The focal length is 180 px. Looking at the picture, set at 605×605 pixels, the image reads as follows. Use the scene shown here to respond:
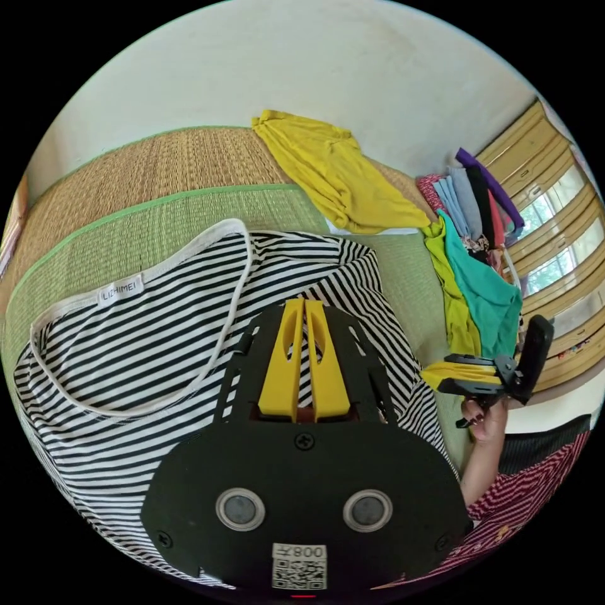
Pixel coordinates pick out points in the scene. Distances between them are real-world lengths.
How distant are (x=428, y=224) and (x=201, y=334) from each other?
633mm

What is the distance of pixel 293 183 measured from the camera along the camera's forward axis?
32.4cm

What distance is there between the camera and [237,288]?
0.19 meters

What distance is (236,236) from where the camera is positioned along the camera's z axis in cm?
21.9

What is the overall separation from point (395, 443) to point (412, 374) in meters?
0.28

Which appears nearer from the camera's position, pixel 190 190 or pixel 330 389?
pixel 330 389

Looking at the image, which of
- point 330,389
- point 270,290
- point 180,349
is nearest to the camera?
point 330,389

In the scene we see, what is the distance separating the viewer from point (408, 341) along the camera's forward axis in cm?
30.7

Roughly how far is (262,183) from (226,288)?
0.799ft

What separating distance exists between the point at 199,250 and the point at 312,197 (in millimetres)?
216

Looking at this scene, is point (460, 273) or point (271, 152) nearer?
point (271, 152)

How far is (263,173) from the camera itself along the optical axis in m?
0.30

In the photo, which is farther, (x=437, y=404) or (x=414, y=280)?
(x=414, y=280)

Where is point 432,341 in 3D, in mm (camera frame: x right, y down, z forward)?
(296, 76, 346)

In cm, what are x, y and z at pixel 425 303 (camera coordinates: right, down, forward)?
(29.7, -1.3, 37.9)

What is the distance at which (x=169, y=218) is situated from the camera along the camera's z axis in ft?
0.65

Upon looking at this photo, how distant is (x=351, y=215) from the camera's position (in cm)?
26.3

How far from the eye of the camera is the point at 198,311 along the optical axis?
172mm

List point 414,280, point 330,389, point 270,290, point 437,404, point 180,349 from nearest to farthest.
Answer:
point 330,389 < point 180,349 < point 270,290 < point 437,404 < point 414,280

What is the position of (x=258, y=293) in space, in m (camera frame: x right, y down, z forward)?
(-0.056, -0.018, 0.207)

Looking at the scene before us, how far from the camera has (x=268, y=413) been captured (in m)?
0.06

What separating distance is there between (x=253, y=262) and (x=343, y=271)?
5.19 inches

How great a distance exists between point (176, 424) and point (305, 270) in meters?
0.24
